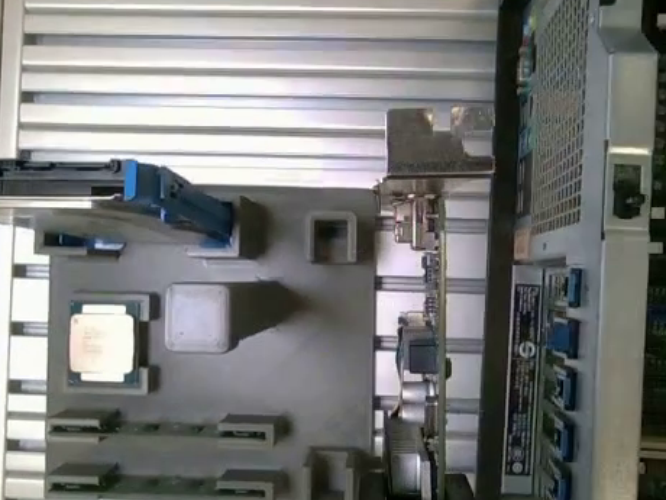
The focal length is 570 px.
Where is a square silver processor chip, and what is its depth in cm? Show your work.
Position in the image: (103, 326)
Edge pixels: (102, 305), (102, 381)
Apparent span = 381 - 305 = 76 px
Real span ≈ 4.9 cm
Depth = focal length × real span / apparent span = 570 × 4.9 / 76 = 36.8 cm
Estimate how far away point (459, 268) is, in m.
0.375
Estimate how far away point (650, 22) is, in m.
0.342
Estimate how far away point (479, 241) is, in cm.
37.4
